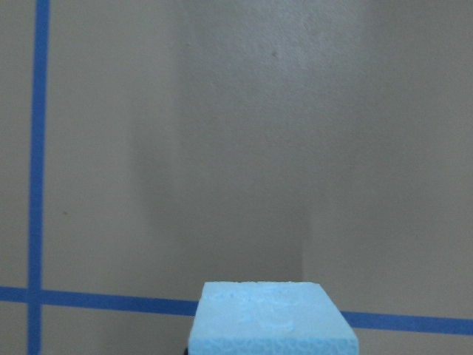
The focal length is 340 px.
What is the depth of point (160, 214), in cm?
21.1
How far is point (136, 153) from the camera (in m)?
0.211
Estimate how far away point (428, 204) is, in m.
0.204
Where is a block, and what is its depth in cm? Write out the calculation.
Pixel: (248, 318)
Opposite edges: (194, 318), (344, 318)
Size in pixels = 344 - 194 = 150 px
True size: about 5.0 cm
Depth = focal length * true size / size in pixels = 340 * 5.0 / 150 = 11.3 cm
